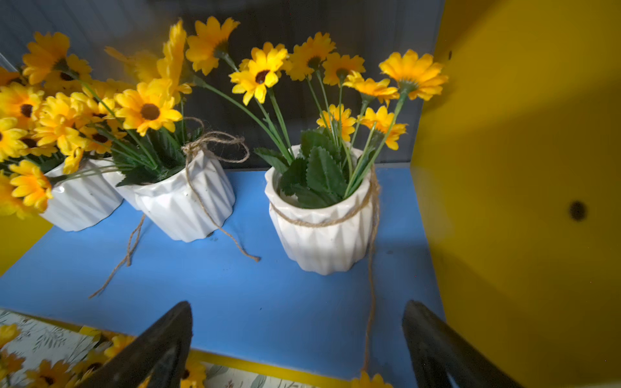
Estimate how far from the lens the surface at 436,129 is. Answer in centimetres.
approx. 18.1 cm

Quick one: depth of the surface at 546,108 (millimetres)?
approx. 77 mm

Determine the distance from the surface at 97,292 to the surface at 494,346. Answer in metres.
approx. 0.337 m

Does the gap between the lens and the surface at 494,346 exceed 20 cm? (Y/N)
N

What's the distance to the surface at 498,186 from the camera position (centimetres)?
approx. 10.4 cm

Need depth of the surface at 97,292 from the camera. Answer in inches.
approx. 9.1 in

